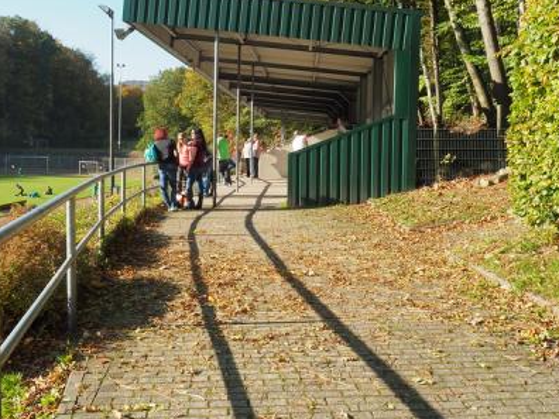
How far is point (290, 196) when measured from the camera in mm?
15781

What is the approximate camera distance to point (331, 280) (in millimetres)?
8413

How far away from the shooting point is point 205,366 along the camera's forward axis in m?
5.39

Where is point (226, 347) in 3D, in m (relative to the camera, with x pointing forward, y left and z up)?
(5.84, 0.40, -1.04)

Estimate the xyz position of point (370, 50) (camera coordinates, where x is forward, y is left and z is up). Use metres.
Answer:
(16.57, -1.96, 3.43)

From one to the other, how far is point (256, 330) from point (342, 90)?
21287 mm

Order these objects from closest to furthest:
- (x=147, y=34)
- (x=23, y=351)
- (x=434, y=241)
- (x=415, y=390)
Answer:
(x=415, y=390) < (x=23, y=351) < (x=434, y=241) < (x=147, y=34)

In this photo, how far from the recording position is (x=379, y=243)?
1087 centimetres

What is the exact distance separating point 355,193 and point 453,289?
7824 mm

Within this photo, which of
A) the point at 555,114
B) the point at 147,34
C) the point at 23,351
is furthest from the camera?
the point at 147,34

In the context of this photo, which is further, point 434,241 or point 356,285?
point 434,241

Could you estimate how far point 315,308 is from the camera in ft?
23.3

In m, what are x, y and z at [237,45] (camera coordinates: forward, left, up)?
(18.75, 1.01, 3.99)

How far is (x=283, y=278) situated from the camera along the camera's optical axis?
8.46 metres

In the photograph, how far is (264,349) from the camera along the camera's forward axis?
19.0 ft

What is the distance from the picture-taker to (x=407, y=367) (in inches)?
214

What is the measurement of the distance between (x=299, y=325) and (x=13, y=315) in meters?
2.38

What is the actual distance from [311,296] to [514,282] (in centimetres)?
197

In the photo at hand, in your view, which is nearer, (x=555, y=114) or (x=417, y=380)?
(x=417, y=380)

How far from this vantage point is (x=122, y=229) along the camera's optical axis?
10.9 m

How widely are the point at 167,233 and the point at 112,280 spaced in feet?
11.9

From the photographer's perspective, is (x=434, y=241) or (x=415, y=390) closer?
(x=415, y=390)

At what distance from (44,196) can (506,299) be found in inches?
1783
